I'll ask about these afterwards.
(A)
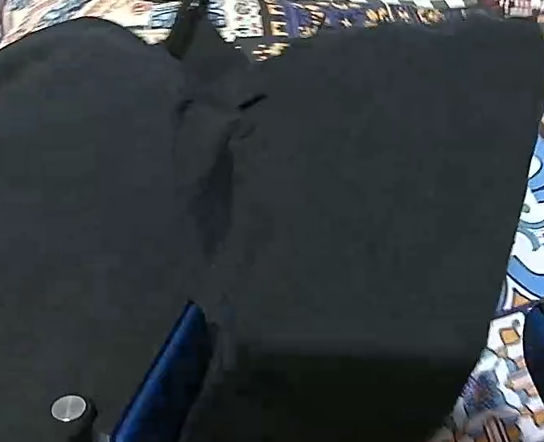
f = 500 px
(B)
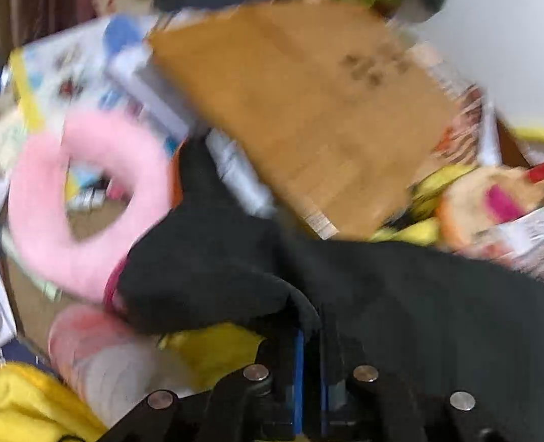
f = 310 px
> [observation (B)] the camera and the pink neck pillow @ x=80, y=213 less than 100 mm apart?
Nope.
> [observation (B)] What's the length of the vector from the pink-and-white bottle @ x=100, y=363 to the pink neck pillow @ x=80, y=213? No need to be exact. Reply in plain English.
approx 201 mm
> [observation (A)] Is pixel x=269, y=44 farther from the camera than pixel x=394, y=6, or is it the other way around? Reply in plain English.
I think pixel x=394, y=6.
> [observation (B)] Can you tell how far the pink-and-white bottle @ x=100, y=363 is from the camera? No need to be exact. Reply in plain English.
151 mm.
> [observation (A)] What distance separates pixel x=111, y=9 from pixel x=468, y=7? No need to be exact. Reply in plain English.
Roughly 275 mm.
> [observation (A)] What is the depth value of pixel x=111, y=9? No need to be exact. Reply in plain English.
Maybe 290 mm.
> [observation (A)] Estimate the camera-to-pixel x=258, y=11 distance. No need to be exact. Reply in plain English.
Close to 301 mm.
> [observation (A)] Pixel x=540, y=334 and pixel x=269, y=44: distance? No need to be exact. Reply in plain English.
That's roughly 241 mm.
